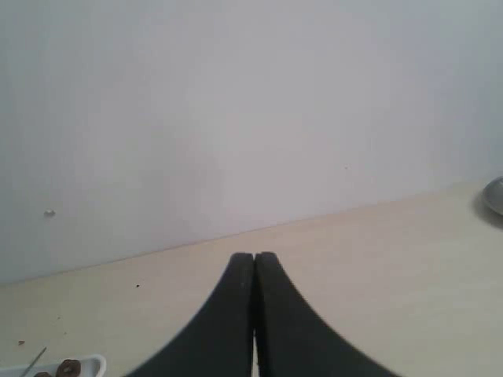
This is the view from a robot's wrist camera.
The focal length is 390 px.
the white tray @ 93,364 alignment move from the gripper's centerline = left by 181mm, down by 293mm
forward gap from the fingertips along the gripper's pointing direction to the white tray @ 93,364 = 250mm
